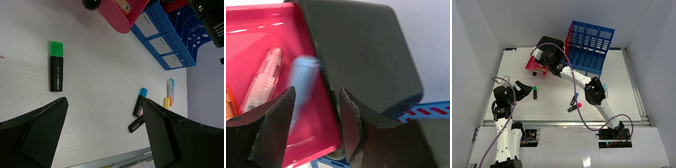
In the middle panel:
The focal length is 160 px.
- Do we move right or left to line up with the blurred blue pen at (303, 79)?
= left
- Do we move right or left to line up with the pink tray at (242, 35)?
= left
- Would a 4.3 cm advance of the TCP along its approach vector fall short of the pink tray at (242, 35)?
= yes
